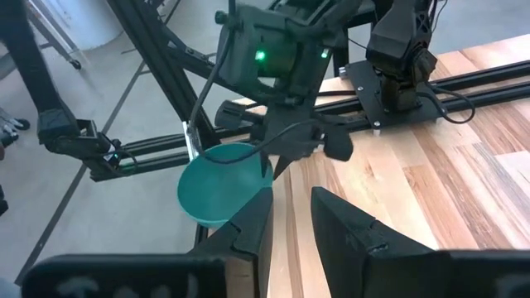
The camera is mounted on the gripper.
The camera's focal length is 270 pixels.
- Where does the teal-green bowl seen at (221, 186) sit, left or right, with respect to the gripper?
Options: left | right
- left
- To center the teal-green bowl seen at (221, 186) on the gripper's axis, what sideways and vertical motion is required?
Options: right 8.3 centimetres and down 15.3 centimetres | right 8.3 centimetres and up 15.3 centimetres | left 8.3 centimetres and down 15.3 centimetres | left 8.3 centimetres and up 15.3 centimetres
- left 8.3 centimetres and down 15.3 centimetres
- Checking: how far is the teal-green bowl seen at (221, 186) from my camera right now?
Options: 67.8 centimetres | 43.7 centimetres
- 43.7 centimetres
